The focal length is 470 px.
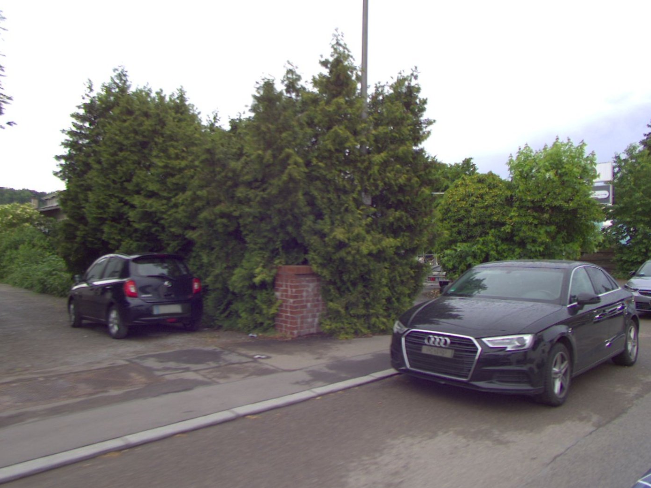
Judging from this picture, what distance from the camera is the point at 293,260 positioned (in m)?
8.23

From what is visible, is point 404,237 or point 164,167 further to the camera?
point 164,167

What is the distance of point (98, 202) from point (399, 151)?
8.52 m

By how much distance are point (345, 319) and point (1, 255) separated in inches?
1123

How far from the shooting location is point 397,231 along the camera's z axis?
29.6 ft

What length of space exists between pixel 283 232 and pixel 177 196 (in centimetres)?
331

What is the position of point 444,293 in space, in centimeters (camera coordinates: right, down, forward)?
(156, 64, 635)

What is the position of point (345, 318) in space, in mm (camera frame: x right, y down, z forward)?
(325, 1221, 7948)

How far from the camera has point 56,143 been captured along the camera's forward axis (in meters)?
13.6

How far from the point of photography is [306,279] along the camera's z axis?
25.7ft

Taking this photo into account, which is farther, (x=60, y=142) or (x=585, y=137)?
(x=585, y=137)

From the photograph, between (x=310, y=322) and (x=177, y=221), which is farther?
(x=177, y=221)

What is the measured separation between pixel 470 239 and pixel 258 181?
887 centimetres

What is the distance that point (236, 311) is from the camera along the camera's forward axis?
8.83 metres

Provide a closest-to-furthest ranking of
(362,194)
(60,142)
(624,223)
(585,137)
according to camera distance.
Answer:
1. (362,194)
2. (60,142)
3. (585,137)
4. (624,223)

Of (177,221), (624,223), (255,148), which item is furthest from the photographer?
(624,223)

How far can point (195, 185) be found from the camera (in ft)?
29.5

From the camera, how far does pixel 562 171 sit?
15.2m

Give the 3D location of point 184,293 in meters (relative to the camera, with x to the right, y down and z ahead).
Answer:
(-2.57, 0.86, 8.24)

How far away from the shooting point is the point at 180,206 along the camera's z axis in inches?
392

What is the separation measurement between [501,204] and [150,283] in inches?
440

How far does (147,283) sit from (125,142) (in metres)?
6.19

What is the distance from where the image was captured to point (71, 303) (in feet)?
31.4
